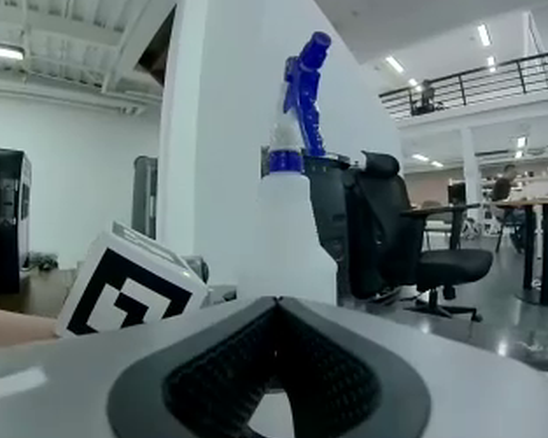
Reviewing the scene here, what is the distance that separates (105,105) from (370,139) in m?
3.562

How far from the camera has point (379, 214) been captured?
1.325 m

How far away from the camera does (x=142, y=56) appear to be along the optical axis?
2.238m

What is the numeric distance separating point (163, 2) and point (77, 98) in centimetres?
233.3

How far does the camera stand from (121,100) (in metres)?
3.044

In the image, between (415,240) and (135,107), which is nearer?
(415,240)

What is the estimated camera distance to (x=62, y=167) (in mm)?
2940

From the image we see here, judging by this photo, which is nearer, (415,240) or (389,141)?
(415,240)

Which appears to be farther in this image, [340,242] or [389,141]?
[389,141]

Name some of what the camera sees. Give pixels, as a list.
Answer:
- bottle (288, 205)

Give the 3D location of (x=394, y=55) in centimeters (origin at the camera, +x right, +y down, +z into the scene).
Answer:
(308.0, -409.3, 552.2)

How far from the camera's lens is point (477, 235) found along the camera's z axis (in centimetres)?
396.7

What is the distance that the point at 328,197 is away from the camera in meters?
1.212

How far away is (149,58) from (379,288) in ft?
9.519

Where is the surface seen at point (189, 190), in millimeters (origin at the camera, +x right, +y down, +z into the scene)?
(-218, -72, 665)

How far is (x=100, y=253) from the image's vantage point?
0.122m

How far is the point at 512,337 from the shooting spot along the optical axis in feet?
0.974

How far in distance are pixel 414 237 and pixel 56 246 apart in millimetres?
3901
